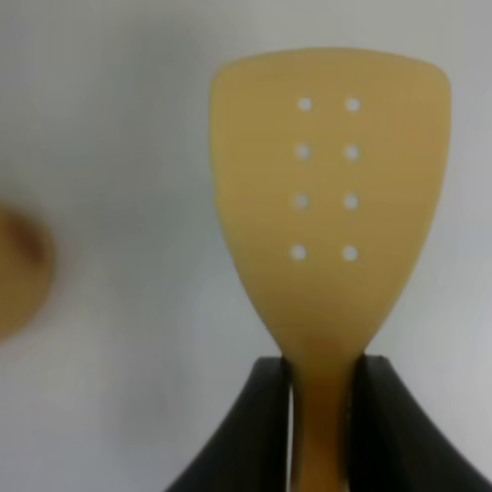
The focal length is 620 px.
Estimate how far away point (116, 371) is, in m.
0.264
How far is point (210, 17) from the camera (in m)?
0.250
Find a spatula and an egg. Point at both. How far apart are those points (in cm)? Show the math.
Spatula: at (330, 196), depth ≈ 11.5 cm
Egg: at (7, 269), depth ≈ 22.7 cm
Gap across the image ≈ 11.4 cm
Depth gap = 22.7 - 11.5 = 11.2 cm
Straight-line distance = sqrt(gap across the image^2 + depth gap^2) = sqrt(11.4^2 + 11.2^2) = 16.0 cm
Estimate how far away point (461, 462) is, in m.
0.083
